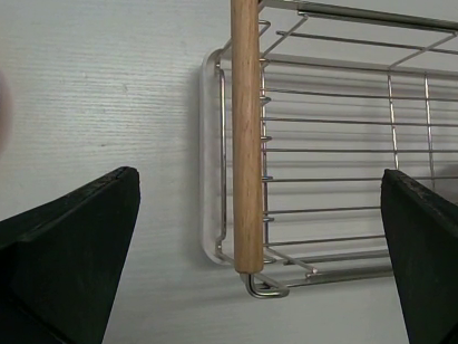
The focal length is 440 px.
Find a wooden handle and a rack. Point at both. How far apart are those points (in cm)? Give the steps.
Wooden handle: pixel (245, 30), depth: about 22.8 cm
Rack: pixel (322, 96), depth: about 43.3 cm
Offset in the image plane: about 6.6 cm
Depth offset = 43.3 - 22.8 = 20.5 cm
Total distance = sqrt(offset in the image plane^2 + depth offset^2) = sqrt(6.6^2 + 20.5^2) = 21.5 cm
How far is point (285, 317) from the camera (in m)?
0.397
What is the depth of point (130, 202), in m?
0.143
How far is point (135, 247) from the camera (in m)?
0.360
